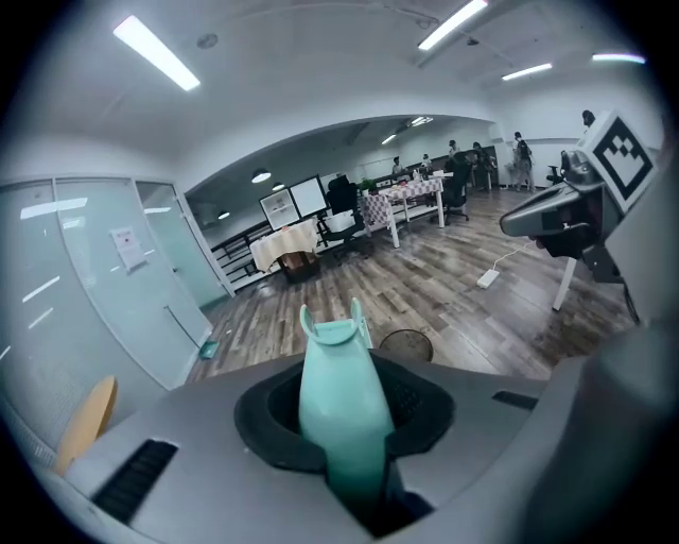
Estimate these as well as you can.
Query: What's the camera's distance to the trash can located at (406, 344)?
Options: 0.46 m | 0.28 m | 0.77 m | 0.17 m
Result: 0.77 m
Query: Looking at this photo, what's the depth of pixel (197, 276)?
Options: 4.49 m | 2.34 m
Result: 2.34 m
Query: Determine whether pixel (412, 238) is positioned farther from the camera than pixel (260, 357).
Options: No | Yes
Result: Yes
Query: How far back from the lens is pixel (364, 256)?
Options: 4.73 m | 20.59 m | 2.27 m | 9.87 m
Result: 2.27 m
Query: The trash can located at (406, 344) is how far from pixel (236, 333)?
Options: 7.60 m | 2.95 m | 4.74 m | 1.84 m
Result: 1.84 m
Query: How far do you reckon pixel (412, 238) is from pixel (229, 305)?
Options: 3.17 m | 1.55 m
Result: 3.17 m
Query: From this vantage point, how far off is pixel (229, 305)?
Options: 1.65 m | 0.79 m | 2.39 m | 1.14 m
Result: 2.39 m
